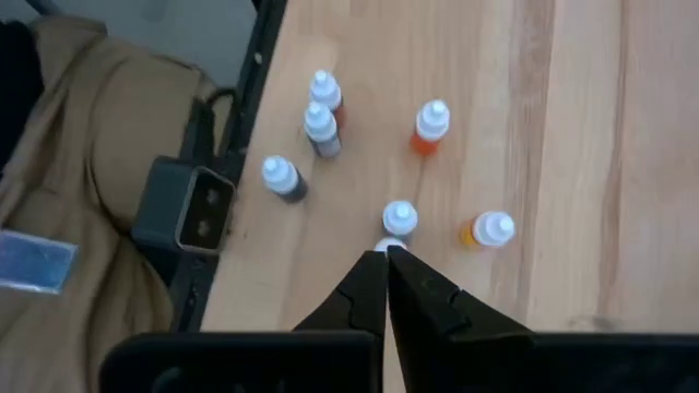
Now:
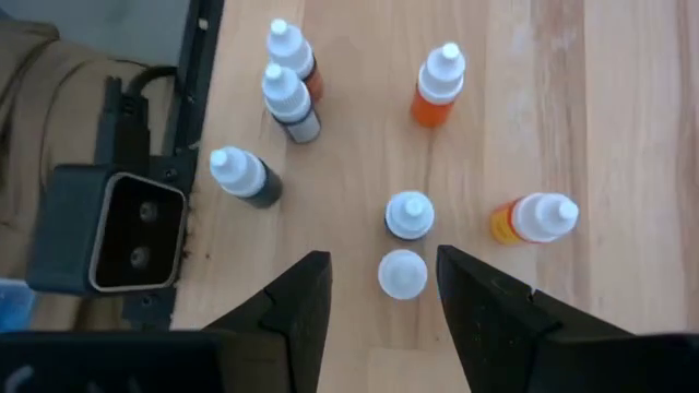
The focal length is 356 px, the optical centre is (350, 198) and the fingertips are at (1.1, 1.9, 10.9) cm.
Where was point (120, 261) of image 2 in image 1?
[192, 229]
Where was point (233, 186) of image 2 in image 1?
[275, 185]
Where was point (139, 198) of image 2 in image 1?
[207, 185]
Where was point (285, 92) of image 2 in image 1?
[321, 122]
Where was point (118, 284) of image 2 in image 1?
[190, 245]
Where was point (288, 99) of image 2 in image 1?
[322, 127]
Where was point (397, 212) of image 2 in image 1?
[390, 215]
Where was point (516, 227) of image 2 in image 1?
[474, 234]
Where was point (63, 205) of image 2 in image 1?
[162, 186]
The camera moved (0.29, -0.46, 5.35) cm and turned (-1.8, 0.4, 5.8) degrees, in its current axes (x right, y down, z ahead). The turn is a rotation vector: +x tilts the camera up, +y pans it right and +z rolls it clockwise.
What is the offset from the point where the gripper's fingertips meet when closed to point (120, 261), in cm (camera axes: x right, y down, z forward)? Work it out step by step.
In image 1: (192, 229)
Lens distortion: small
With the camera's turn undone = (192, 229) rotated by (1.8, -0.4, -5.8) degrees = (193, 234)
Parallax in x = 193 - 120 = 73 px
Pixels from centre = 193 - 350 = -157 px
Depth = (focal length * move right - pixels from centre * move ahead) / parallax = (356 * 0.29 - (-157) * 5.35) / 73 = (103.24 - (-839.95)) / 73 = 943.19 / 73 = 12.9 cm
Right of the camera = (x - centre x) * depth / focal length = (120 - 350) * 12.9 / 356 = -8.3 cm
Down from the camera = (y - centre y) * depth / focal length = (261 - 198) * 12.9 / 356 = 2.3 cm
From the fingertips = (right, down, depth) - fingertips = (-8.3, 2.3, 12.9) - (1.1, 1.9, 10.9) = (-9.4, 0.4, 2.0) cm
Between the fingers? no
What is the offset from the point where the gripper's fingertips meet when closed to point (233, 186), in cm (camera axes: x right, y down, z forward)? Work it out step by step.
In image 1: (275, 185)
Lens distortion: small
With the camera's turn undone = (275, 185) rotated by (1.8, -0.4, -5.8) degrees = (271, 182)
Parallax in x = 271 - 233 = 38 px
Pixels from centre = 271 - 350 = -79 px
Depth = (focal length * move right - pixels from centre * move ahead) / parallax = (356 * 0.29 - (-79) * 5.35) / 38 = (103.24 - (-422.65)) / 38 = 525.89 / 38 = 13.8 cm
Right of the camera = (x - centre x) * depth / focal length = (233 - 350) * 13.8 / 356 = -4.5 cm
Down from the camera = (y - centre y) * depth / focal length = (186 - 198) * 13.8 / 356 = -0.5 cm
From the fingertips = (right, down, depth) - fingertips = (-4.5, -0.5, 13.8) - (1.1, 1.9, 10.9) = (-5.6, -2.4, 2.9) cm
Between the fingers? no
